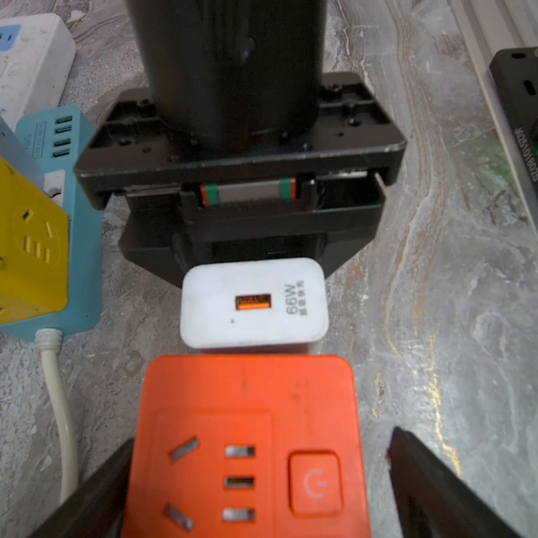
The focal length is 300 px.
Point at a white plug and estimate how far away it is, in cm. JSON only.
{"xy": [251, 305], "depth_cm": 9.6}
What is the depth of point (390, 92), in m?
0.25
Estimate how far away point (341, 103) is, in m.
0.10
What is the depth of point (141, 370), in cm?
17.7
